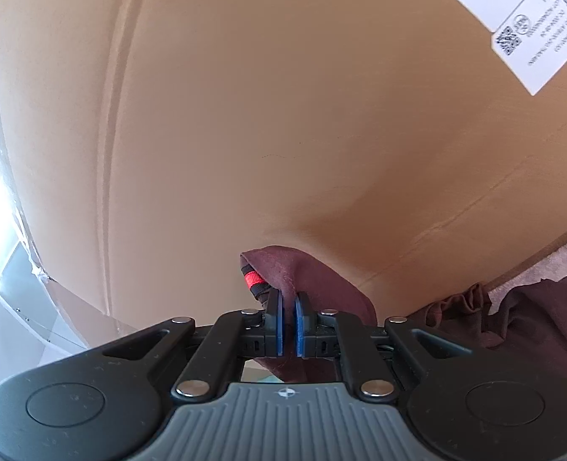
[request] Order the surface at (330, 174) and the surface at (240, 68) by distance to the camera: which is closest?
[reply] the surface at (240, 68)
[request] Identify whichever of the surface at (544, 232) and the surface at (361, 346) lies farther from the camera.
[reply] the surface at (544, 232)
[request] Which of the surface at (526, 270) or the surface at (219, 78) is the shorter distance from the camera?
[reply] the surface at (219, 78)
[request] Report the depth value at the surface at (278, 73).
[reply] around 14.6 cm
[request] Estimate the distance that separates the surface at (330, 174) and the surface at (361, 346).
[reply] around 12.7 cm
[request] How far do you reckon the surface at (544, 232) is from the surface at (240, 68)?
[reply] around 25.1 cm
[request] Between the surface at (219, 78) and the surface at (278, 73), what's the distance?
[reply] around 3.4 cm
